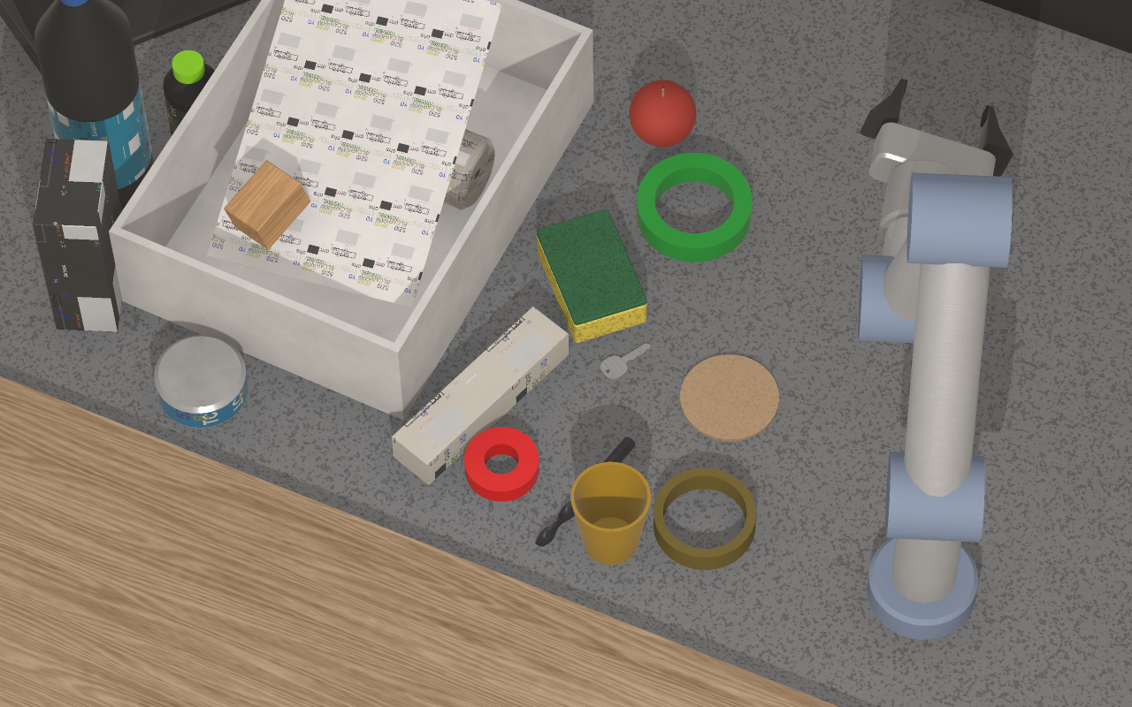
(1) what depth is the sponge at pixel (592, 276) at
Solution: The sponge at pixel (592, 276) is at a depth of 3.71 m.
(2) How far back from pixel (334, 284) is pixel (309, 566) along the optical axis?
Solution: The front-to-back separation from pixel (334, 284) back to pixel (309, 566) is 0.80 m.
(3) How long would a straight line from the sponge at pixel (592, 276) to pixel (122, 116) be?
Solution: distance from the sponge at pixel (592, 276) to pixel (122, 116) is roughly 0.46 m
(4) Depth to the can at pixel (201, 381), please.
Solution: The can at pixel (201, 381) appears at a camera distance of 3.66 m.
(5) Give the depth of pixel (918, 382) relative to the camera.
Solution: The estimated depth of pixel (918, 382) from the camera is 3.33 m.
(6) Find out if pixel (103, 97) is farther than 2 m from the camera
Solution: yep
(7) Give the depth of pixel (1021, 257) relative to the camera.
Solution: Looking through the camera, pixel (1021, 257) is about 3.76 m away.
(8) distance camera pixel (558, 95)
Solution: The z-distance from the camera to pixel (558, 95) is 3.74 m.
